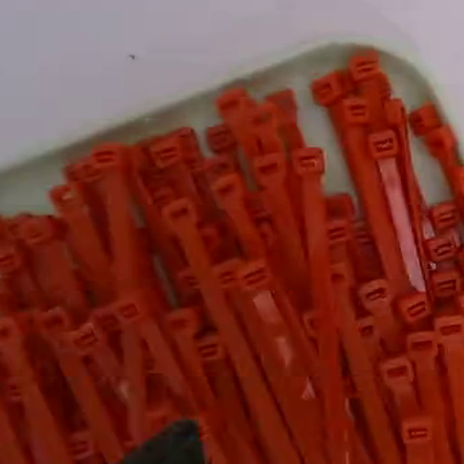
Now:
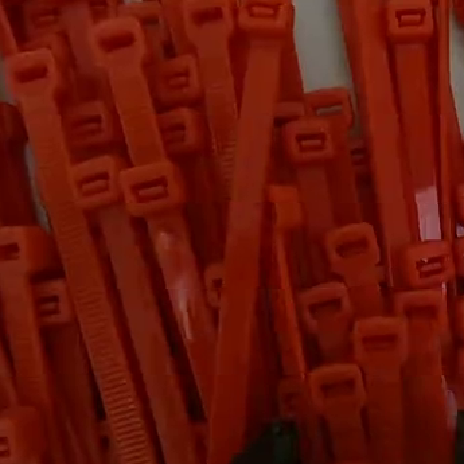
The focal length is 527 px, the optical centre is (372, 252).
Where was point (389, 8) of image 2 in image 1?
[371, 141]
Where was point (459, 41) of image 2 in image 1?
[415, 143]
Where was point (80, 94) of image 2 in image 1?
[199, 224]
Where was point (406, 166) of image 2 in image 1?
[396, 235]
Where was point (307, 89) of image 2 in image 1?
[328, 193]
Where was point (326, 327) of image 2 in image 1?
[365, 338]
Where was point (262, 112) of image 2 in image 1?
[310, 220]
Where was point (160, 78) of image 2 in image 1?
[247, 209]
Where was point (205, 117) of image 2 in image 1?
[276, 227]
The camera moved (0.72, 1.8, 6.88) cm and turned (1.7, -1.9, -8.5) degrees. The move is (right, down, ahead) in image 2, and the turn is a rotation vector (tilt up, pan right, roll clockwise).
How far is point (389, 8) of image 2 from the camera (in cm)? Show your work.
Same point in image 1: (371, 141)
Lens distortion: small
With the camera's turn undone = (371, 141) rotated by (-1.7, 1.9, 8.5) degrees = (404, 159)
Parallax in y = 159 - 8 = 151 px
Pixels from centre = 159 - 252 = -93 px
Depth = (focal length × move down - pixels from centre × move ahead) / parallax = (527 × 1.8 - (-93) × 6.88) / 151 = (948.6 - (-639.84)) / 151 = 1588.44 / 151 = 10.5 cm
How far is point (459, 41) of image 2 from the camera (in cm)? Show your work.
Same point in image 1: (415, 143)
Lens distortion: small
With the camera's turn undone = (415, 143) rotated by (-1.7, 1.9, 8.5) degrees = (447, 168)
Parallax in y = 168 - 41 = 127 px
Pixels from centre = 168 - 252 = -84 px
Depth = (focal length × move down - pixels from centre × move ahead) / parallax = (527 × 1.8 - (-84) × 6.88) / 127 = (948.6 - (-577.92)) / 127 = 1526.52 / 127 = 12.0 cm
